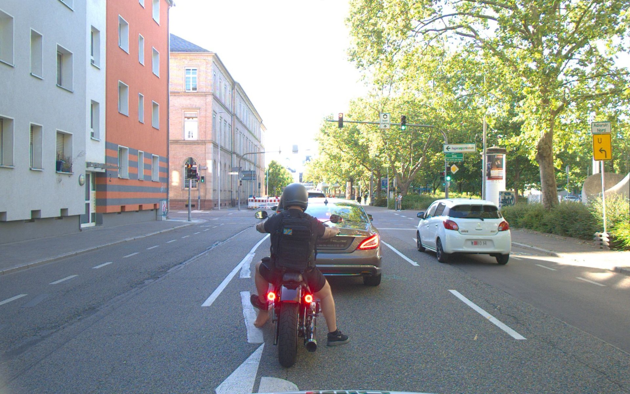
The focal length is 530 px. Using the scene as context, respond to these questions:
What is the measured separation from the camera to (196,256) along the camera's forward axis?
13.4 m

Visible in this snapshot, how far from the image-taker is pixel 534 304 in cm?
757

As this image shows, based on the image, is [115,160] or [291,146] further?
[291,146]

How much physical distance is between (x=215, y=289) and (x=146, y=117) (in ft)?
67.1

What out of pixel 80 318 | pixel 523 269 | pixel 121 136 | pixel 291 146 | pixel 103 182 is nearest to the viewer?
pixel 80 318

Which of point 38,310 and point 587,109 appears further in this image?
point 587,109

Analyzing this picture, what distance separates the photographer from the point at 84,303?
25.4 feet

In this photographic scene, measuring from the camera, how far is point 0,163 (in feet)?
49.1

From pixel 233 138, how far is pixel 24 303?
53658 mm

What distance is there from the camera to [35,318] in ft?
22.2

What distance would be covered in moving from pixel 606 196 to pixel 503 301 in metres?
12.2

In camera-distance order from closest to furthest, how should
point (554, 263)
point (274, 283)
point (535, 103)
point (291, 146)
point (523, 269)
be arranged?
point (274, 283), point (523, 269), point (554, 263), point (535, 103), point (291, 146)

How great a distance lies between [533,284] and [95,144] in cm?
1745

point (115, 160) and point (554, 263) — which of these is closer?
point (554, 263)

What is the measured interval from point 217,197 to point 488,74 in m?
32.0

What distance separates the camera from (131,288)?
8.93 meters

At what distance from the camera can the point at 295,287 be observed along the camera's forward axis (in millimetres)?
4738

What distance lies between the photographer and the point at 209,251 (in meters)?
14.6

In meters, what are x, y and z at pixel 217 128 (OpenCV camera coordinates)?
(-9.95, -5.99, 51.29)

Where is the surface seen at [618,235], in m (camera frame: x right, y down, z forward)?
(8.40, 1.13, 14.94)

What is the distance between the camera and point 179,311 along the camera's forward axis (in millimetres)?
7080

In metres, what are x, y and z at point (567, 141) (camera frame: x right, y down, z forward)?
(12.52, -2.55, 26.86)

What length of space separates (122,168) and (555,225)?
61.1 ft
